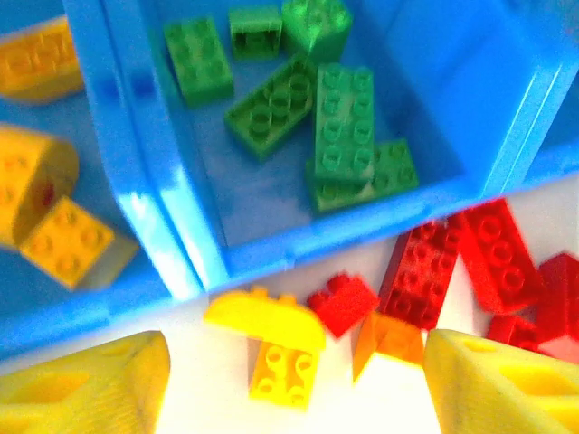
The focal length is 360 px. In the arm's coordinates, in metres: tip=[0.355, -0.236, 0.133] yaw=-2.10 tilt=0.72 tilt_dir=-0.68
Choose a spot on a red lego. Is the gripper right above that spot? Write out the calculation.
Red lego: at (346, 300)
Where the gripper would land: (274, 331)
Error right in the picture ≈ 0.038 m
Error up in the picture ≈ 0.014 m
Picture right, in the arm's axes = (cos(yaw), sin(yaw)) = (cos(-2.10), sin(-2.10)) = (-0.505, -0.863)
Picture up, in the arm's axes = (-sin(yaw), cos(yaw)) = (0.863, -0.505)
Move = error right * picture right + error up * picture up = 0.038 * (-0.505, -0.863) + 0.014 * (0.863, -0.505) = (-0.007, -0.040) m
New position = tip + move = (0.355, -0.236) + (-0.007, -0.040) = (0.348, -0.276) m
Length of the move = sqrt((-0.007)^2 + (-0.040)^2) = 0.041 m
Lined up (within 0.02 m)? 0.041 >= 0.02, so no
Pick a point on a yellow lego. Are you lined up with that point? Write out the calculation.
Yellow lego: at (71, 246)
Where the gripper would land: (274, 331)
Error right in the picture ≈ -0.097 m
Error up in the picture ≈ 0.041 m
Picture right, in the arm's axes = (cos(yaw), sin(yaw)) = (cos(-2.10), sin(-2.10)) = (-0.505, -0.863)
Picture up, in the arm's axes = (-sin(yaw), cos(yaw)) = (0.863, -0.505)
Move = error right * picture right + error up * picture up = -0.097 * (-0.505, -0.863) + 0.041 * (0.863, -0.505) = (0.084, 0.063) m
New position = tip + move = (0.355, -0.236) + (0.084, 0.063) = (0.439, -0.173) m
Length of the move = sqrt(0.084^2 + 0.063^2) = 0.105 m
Lined up (within 0.02 m)? 0.105 >= 0.02, so no
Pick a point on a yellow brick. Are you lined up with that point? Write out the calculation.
Yellow brick: at (39, 62)
Where the gripper would land: (274, 331)
Error right in the picture ≈ -0.135 m
Error up in the picture ≈ 0.150 m
Picture right, in the arm's axes = (cos(yaw), sin(yaw)) = (cos(-2.10), sin(-2.10)) = (-0.505, -0.863)
Picture up, in the arm's axes = (-sin(yaw), cos(yaw)) = (0.863, -0.505)
Move = error right * picture right + error up * picture up = -0.135 * (-0.505, -0.863) + 0.150 * (0.863, -0.505) = (0.198, 0.041) m
New position = tip + move = (0.355, -0.236) + (0.198, 0.041) = (0.553, -0.195) m
Length of the move = sqrt(0.198^2 + 0.041^2) = 0.202 m
Lined up (within 0.02 m)? 0.202 >= 0.02, so no
